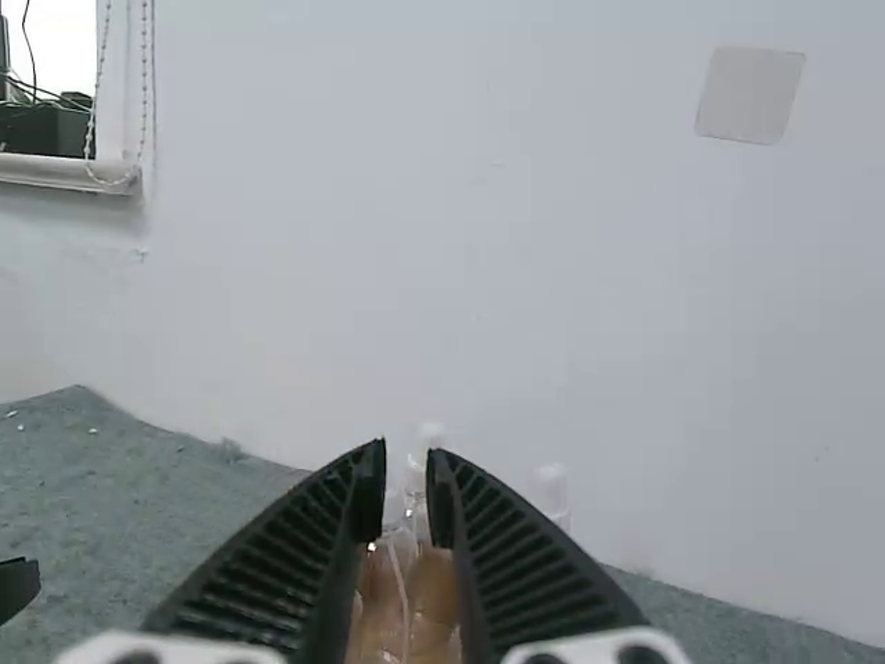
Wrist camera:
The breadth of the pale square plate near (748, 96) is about 70 mm.
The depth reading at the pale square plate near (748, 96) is 507 mm.
